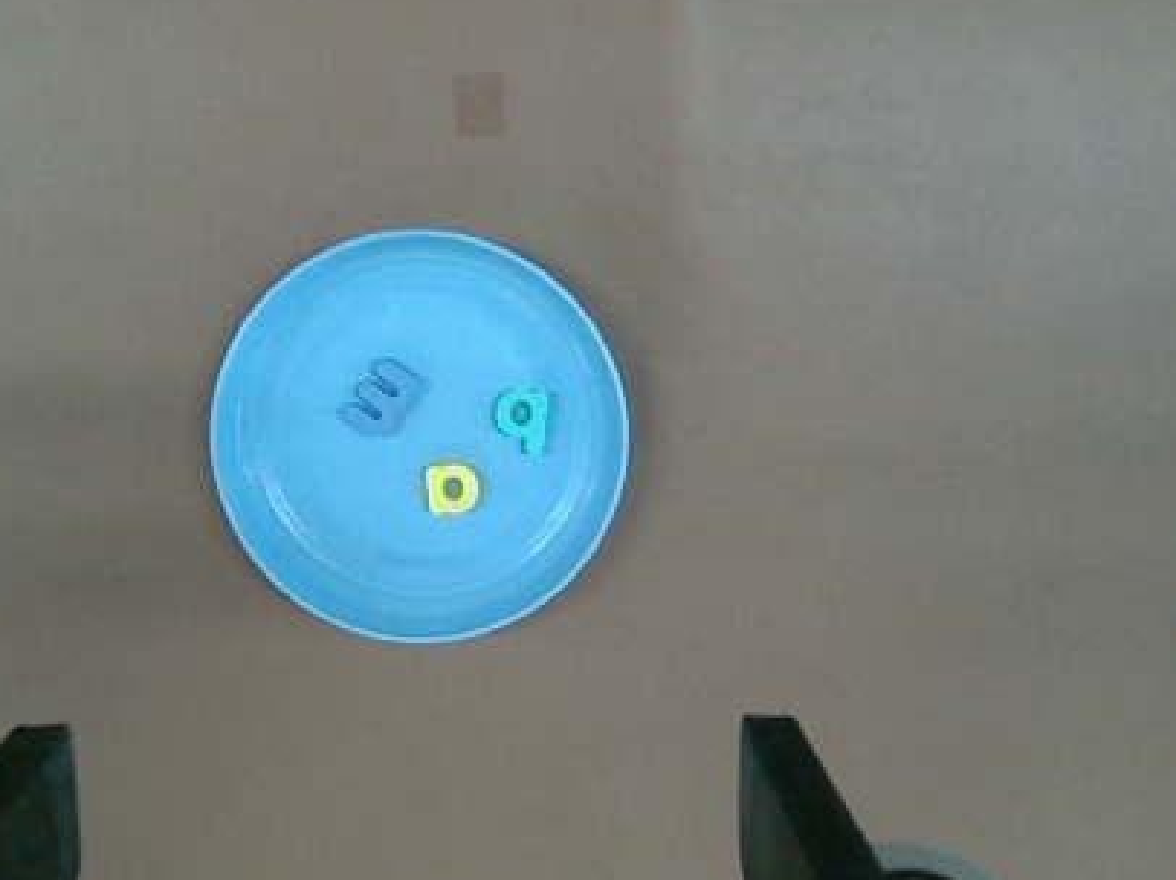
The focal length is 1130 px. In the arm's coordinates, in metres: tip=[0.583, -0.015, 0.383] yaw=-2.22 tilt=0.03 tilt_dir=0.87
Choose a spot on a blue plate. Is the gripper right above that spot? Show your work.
Blue plate: pixel (421, 418)
Spot straight below the gripper: (487, 376)
Error right in the picture ≈ -0.033 m
Error up in the picture ≈ -0.020 m
Picture right, in the arm's axes = (cos(yaw), sin(yaw)) = (cos(-2.22), sin(-2.22)) = (-0.605, -0.797)
Picture up, in the arm's axes = (-sin(yaw), cos(yaw)) = (0.797, -0.605)
Move = error right × picture right + error up × picture up = -0.033 × (-0.605, -0.797) + (-0.020) × (0.797, -0.605) = (0.004, 0.038) m
New position = tip + move = (0.583, -0.015) + (0.004, 0.038) = (0.587, 0.023) m
Length of the move = √(0.004² + 0.038²) = 0.038 m
Lined up (within 0.02 m)? 0.038 ≥ 0.02, so no
